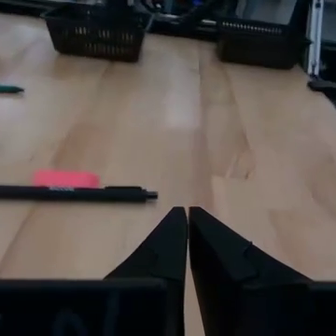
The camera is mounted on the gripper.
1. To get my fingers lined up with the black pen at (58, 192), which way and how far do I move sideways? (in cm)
9.0 cm to the left, more or less.
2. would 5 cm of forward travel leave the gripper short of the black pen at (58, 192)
Yes.
